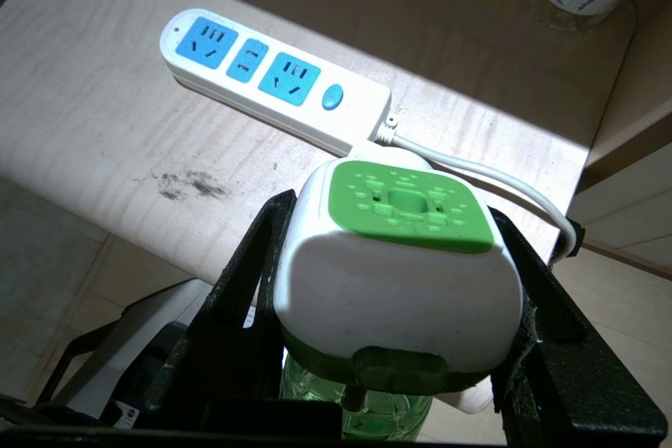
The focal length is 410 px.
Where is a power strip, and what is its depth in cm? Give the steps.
Position in the image: (245, 69)
Endpoints: (162, 33), (378, 128)
Span in pixels = √((378 - 162)² + (128 - 33)²) = 236 px
Physical span ≈ 16.4 cm
Depth = focal length · physical span / span in pixels = 410 · 16.4 / 236 = 28.5 cm
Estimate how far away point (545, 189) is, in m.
0.281
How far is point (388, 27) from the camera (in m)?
0.314
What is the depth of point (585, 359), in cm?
7.1
